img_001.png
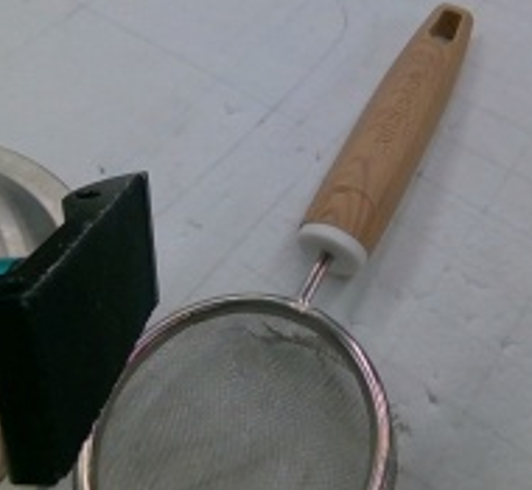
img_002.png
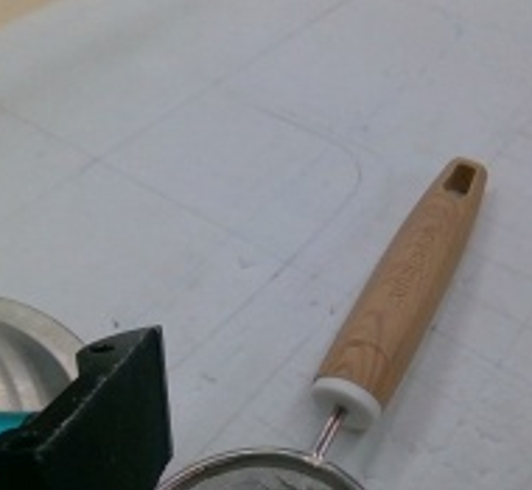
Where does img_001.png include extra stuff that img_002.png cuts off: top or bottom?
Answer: bottom
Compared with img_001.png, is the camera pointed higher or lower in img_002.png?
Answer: higher
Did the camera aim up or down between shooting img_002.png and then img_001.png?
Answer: down
